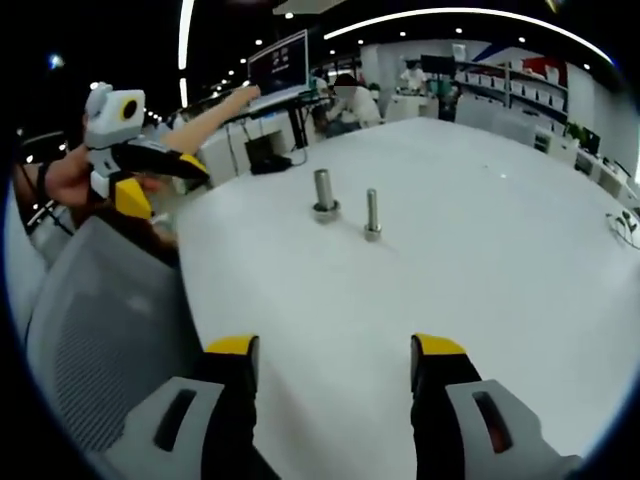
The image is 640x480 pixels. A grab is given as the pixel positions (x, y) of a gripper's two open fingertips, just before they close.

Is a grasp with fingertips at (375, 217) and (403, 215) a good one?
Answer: No

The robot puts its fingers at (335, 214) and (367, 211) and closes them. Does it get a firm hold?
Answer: No

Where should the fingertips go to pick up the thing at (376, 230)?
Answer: [[359, 215], [385, 214]]

